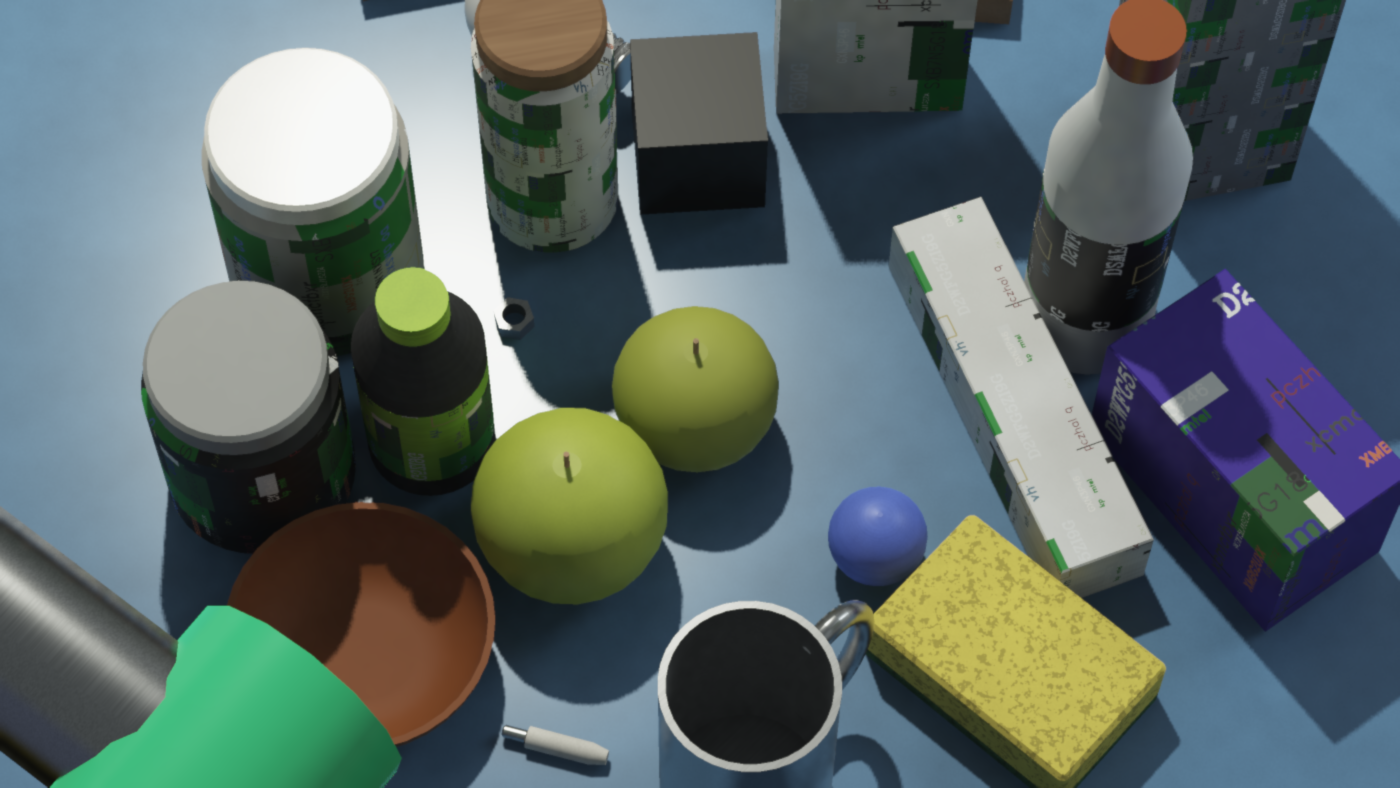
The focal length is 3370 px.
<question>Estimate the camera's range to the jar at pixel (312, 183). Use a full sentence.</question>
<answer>In camera coordinates, the jar at pixel (312, 183) has a depth of 1.41 metres.</answer>
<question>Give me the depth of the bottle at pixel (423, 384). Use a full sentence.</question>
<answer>In this image, the depth of the bottle at pixel (423, 384) is roughly 1.40 metres.</answer>
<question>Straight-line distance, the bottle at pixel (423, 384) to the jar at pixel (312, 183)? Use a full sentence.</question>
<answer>Taking depth into account, the bottle at pixel (423, 384) and the jar at pixel (312, 183) are 0.10 metres apart.</answer>
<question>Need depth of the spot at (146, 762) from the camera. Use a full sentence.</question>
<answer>Looking through the camera, the spot at (146, 762) is about 1.04 metres away.</answer>
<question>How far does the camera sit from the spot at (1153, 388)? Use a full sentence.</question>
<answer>The distance from the camera to the spot at (1153, 388) is 1.42 metres.</answer>
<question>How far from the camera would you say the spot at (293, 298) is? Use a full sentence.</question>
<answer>Along the camera's viewing axis, the spot at (293, 298) is 1.40 metres out.</answer>
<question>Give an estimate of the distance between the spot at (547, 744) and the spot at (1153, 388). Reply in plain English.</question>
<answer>Straight-line distance, the spot at (547, 744) to the spot at (1153, 388): 0.30 metres.</answer>
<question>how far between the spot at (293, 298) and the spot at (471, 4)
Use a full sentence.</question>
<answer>Between the spot at (293, 298) and the spot at (471, 4), the distance is 0.21 metres.</answer>
